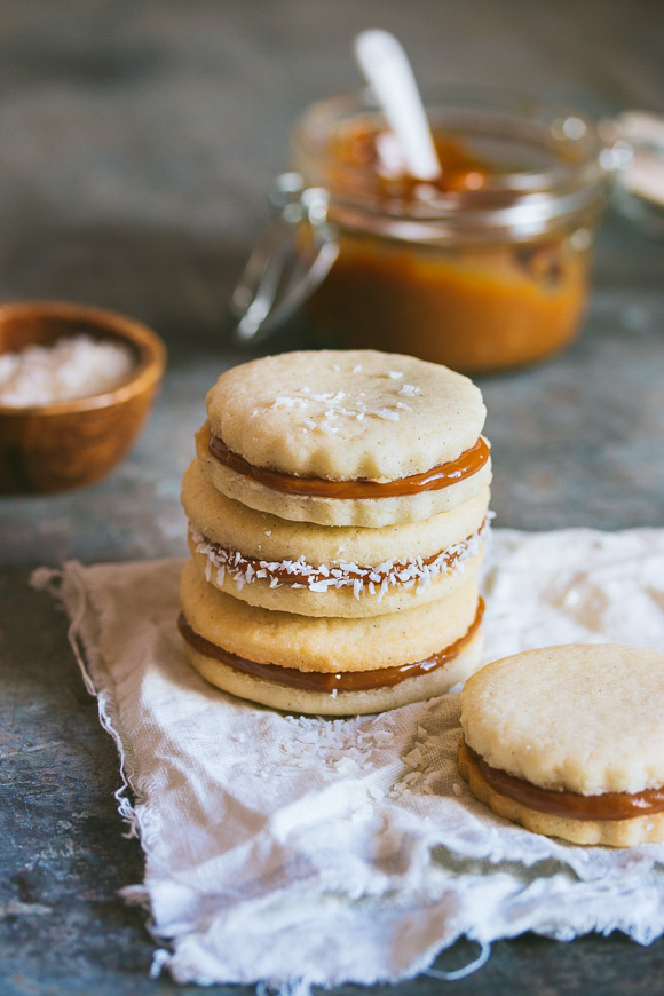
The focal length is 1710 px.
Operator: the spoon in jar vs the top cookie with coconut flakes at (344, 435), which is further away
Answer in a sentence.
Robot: As for the spoon in jar and the top cookie with coconut flakes at (344, 435), the farther away is the spoon in jar.
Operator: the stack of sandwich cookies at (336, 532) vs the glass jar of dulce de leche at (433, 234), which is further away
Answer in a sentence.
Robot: As for the stack of sandwich cookies at (336, 532) and the glass jar of dulce de leche at (433, 234), the farther away is the glass jar of dulce de leche.
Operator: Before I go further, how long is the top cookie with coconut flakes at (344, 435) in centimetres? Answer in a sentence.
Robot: The actual length of the top cookie with coconut flakes at (344, 435) is close to 5.6 cm.
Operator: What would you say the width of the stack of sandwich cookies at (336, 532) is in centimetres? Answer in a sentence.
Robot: The span of the stack of sandwich cookies at (336, 532) from edge to edge is 6.0 cm.
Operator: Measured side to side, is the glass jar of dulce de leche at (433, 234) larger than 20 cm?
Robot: no
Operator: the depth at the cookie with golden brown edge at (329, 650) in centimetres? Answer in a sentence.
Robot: From the viewpoint of this photo, the cookie with golden brown edge at (329, 650) is 34.4 cm away.
